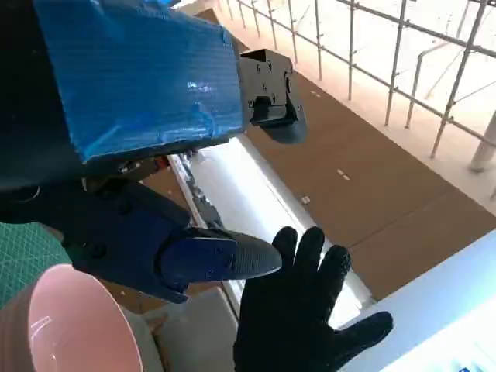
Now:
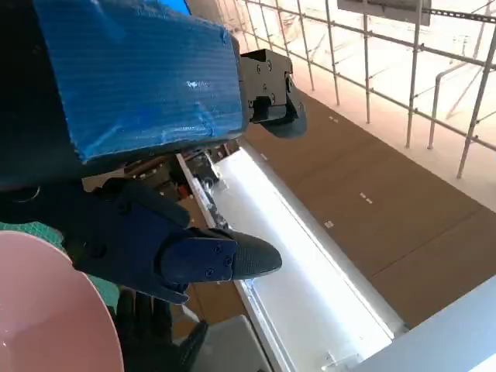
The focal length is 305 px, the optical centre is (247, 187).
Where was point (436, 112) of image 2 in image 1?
[416, 91]
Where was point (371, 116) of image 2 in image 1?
[353, 93]
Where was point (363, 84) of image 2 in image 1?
[347, 59]
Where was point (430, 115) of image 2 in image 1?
[410, 94]
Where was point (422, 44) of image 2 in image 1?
[408, 20]
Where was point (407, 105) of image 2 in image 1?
[388, 82]
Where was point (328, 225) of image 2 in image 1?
[305, 201]
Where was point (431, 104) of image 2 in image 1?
[411, 82]
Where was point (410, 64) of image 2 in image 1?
[394, 41]
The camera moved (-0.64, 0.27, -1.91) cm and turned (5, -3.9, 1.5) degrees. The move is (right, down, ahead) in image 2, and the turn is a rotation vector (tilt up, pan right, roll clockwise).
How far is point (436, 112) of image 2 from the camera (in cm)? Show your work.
Match in image 1: (416, 91)
Lens distortion: small
With the camera's turn undone = (416, 91) rotated by (-5, 3.9, -1.5) degrees = (437, 112)
Disparity in x = 437 - 436 = 1 px, too small to triangulate
Estimated depth: about 274.5 cm
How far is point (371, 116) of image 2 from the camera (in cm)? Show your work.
Match in image 1: (353, 93)
Lens distortion: small
With the camera's turn undone = (353, 93) rotated by (-5, 3.9, -1.5) degrees = (372, 116)
Disparity in x = 372 - 371 = 1 px, too small to triangulate
Estimated depth: about 323.0 cm
